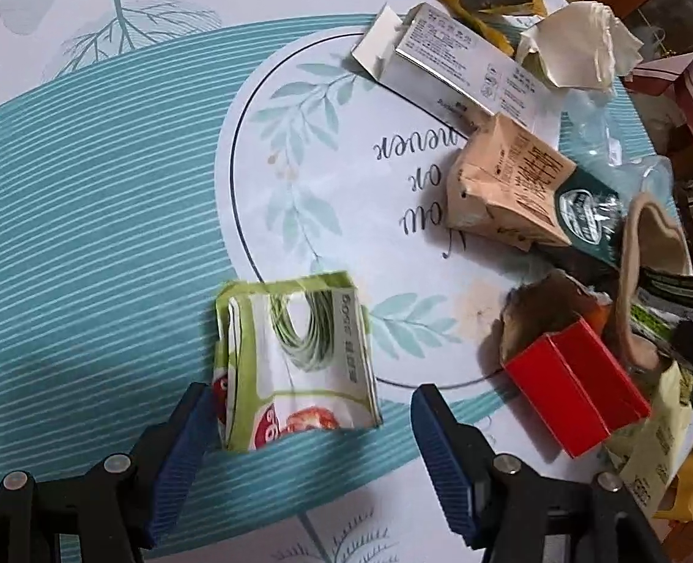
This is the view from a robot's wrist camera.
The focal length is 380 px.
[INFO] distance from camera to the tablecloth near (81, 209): 5.1 inches.
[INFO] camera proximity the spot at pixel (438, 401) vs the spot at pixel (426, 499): The spot at pixel (438, 401).
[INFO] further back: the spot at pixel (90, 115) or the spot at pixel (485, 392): The spot at pixel (485, 392).
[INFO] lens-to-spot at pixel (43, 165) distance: 4.9 inches.
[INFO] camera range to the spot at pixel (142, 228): 5.4 inches.
